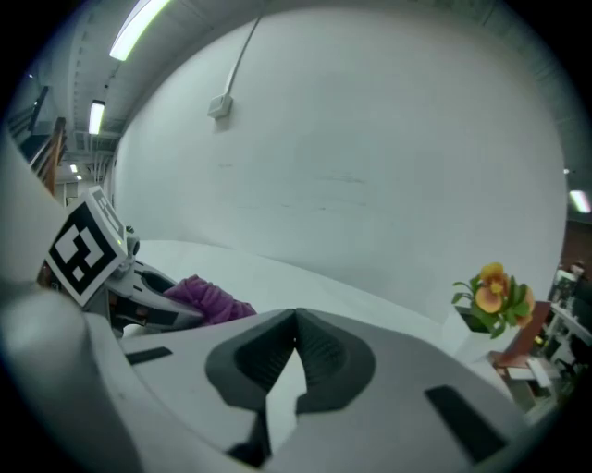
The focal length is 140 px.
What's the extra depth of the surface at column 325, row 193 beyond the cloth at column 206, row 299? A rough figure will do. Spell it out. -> twenty-two centimetres
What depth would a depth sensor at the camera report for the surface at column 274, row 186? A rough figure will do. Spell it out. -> forty-two centimetres
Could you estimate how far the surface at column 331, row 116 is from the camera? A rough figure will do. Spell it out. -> thirty-three centimetres
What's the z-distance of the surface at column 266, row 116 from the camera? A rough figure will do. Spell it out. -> thirty-eight centimetres
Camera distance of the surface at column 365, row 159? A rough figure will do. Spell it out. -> thirty-three centimetres
